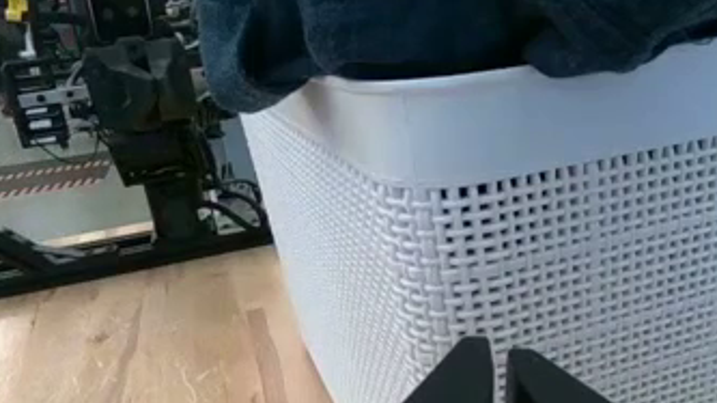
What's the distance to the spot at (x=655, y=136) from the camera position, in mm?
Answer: 174 mm
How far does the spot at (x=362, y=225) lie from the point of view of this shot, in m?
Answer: 0.206 m
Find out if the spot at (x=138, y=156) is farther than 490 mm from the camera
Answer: Yes
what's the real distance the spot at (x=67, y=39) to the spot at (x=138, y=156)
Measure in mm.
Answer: 163 mm
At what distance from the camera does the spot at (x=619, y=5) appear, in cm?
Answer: 13.8 cm
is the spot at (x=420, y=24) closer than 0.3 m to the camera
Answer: Yes
